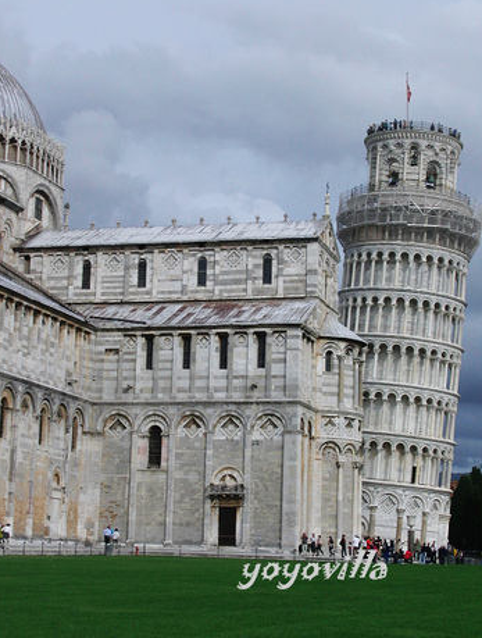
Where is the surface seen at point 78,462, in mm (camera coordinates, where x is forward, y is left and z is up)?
(65817, 8677, -7637)

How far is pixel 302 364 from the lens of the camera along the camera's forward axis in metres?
65.1

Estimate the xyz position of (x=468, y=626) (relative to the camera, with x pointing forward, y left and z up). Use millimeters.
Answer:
(21073, -3875, -5222)

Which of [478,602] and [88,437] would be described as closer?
[478,602]

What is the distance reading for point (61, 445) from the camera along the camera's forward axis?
208ft

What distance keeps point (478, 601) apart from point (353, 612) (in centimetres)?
625

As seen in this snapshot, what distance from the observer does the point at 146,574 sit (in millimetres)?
33818

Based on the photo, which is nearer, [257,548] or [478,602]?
[478,602]

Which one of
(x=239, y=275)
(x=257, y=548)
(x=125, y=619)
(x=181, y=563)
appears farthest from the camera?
(x=239, y=275)

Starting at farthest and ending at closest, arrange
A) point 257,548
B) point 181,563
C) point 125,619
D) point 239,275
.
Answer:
point 239,275 > point 257,548 > point 181,563 > point 125,619

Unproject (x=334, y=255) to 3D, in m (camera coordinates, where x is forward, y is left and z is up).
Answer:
(72.87, -5.51, 3.78)

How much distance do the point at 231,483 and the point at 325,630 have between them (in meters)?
46.1

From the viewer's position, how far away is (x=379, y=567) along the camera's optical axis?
3964cm

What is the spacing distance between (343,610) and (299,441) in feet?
135

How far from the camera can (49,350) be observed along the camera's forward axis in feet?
205

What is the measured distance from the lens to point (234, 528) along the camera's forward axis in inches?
2532

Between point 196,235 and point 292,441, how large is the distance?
15.1 meters

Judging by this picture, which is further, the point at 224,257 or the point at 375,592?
the point at 224,257

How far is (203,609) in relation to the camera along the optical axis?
21911 millimetres

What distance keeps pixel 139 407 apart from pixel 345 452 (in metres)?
11.7

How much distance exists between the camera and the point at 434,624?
21.0m

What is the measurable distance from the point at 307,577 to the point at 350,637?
16.9m

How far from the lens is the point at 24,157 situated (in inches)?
2889
